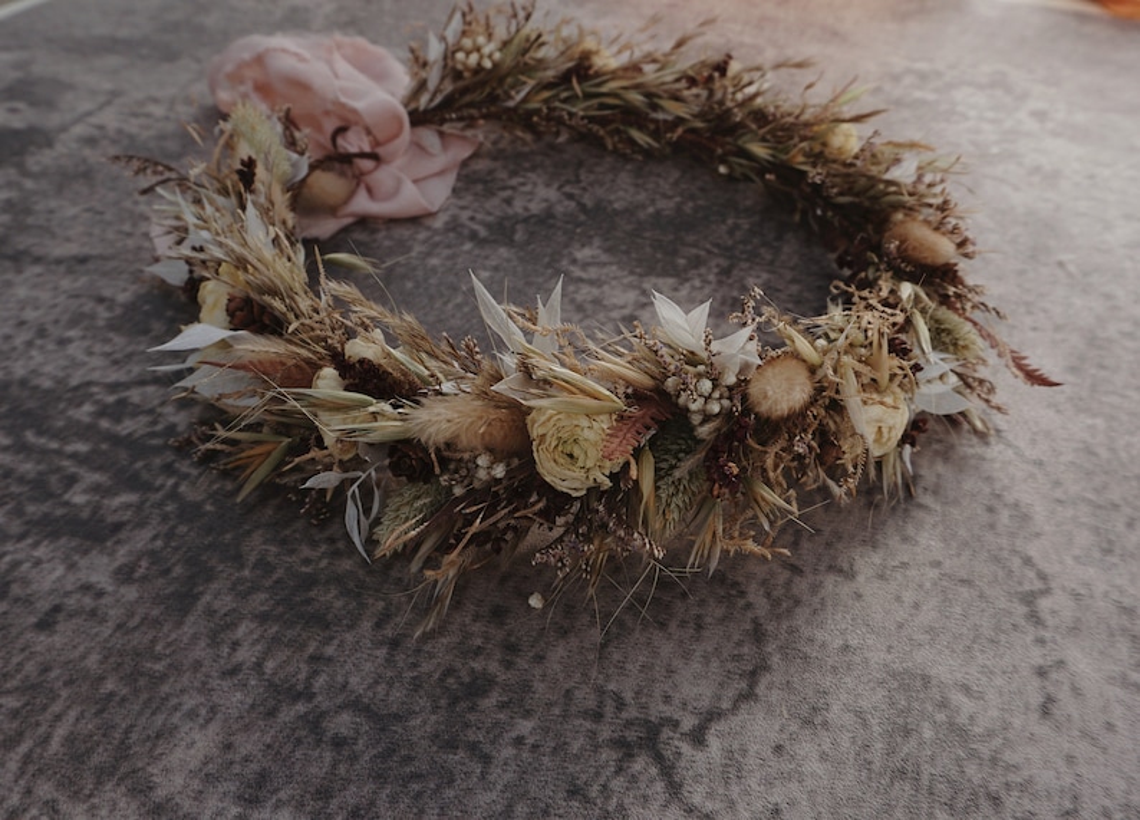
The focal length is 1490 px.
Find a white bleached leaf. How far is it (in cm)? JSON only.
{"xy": [195, 338], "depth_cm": 40.2}
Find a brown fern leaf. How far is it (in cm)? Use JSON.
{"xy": [1014, 358], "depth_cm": 41.3}
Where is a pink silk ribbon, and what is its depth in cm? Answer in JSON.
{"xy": [345, 121], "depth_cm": 51.4}
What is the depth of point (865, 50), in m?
0.654
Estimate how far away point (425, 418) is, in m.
0.364
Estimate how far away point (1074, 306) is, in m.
0.492
